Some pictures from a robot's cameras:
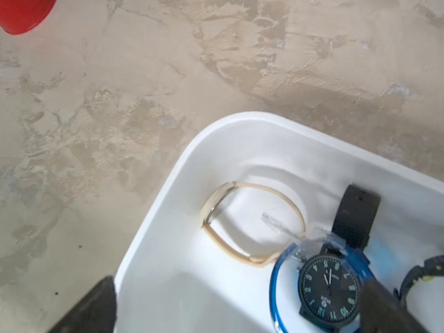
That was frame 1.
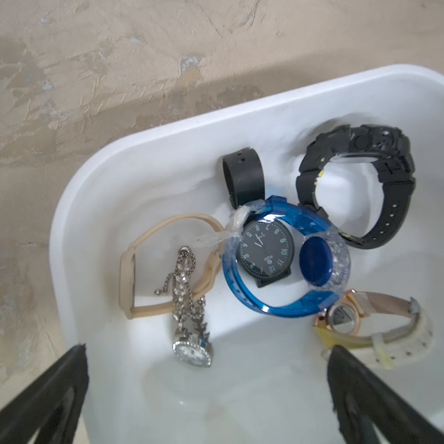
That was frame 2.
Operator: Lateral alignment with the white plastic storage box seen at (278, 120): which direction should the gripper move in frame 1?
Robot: right
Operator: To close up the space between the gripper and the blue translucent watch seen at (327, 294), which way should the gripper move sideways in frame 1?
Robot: right
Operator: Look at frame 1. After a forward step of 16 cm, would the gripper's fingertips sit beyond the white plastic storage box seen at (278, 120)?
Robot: yes
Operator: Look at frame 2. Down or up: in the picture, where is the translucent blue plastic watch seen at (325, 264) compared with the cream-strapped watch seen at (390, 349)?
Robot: up
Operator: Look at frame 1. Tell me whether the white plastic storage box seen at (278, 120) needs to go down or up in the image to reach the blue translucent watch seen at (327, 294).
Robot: down
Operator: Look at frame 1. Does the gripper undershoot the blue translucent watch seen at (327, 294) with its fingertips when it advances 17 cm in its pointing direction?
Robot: no
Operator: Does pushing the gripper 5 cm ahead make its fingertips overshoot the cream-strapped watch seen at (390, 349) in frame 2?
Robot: yes
